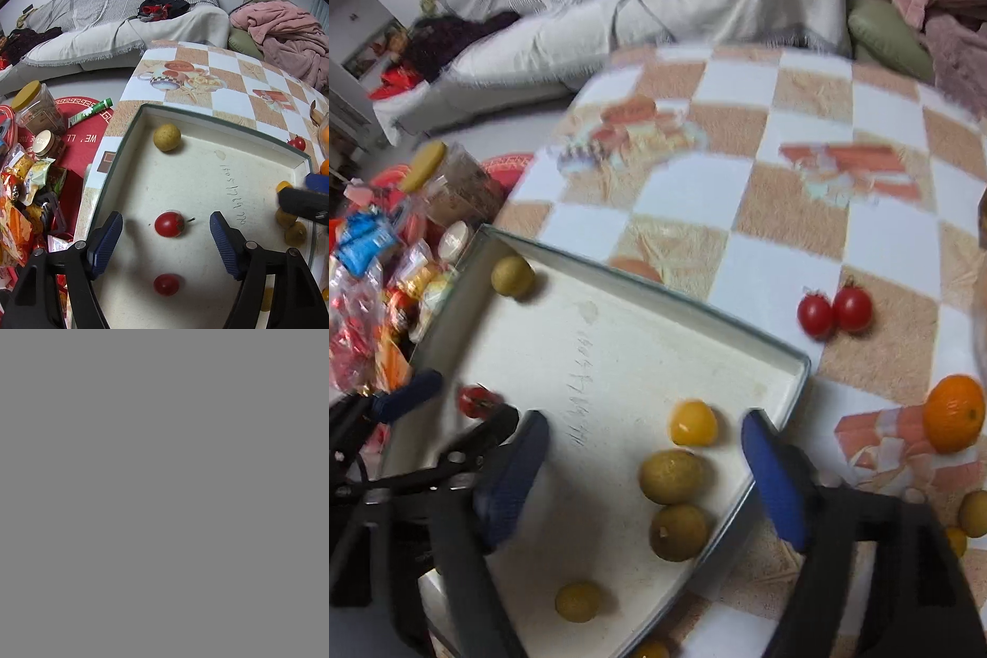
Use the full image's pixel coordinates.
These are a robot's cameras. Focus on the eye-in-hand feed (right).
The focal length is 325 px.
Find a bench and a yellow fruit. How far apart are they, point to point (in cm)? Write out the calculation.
Bench: pixel (784, 225), depth ≈ 16.5 cm
Yellow fruit: pixel (693, 423), depth ≈ 13.2 cm
Gap in the image plane ≈ 11.5 cm
Depth gap = 16.5 − 13.2 = 3.3 cm
Straight-line distance = √(gap in the image plane² + depth gap²) = √(11.5² + 3.3²) = 12.0 cm
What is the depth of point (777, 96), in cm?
19.0
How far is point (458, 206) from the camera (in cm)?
45.9
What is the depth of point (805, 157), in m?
0.172
